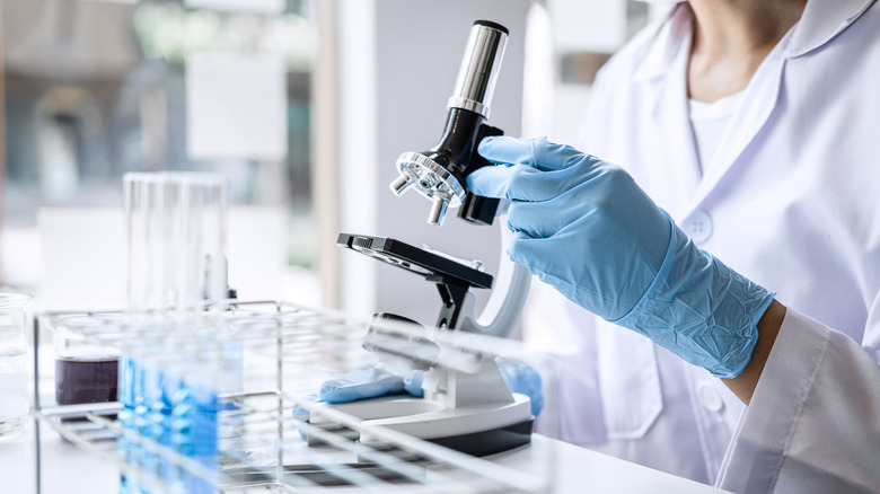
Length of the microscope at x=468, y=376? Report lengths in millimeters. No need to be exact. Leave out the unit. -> 249
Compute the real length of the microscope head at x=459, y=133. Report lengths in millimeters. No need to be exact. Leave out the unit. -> 124
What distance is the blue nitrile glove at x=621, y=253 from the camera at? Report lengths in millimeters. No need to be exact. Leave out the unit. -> 680
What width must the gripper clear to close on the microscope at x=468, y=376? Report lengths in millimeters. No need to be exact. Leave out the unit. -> 112
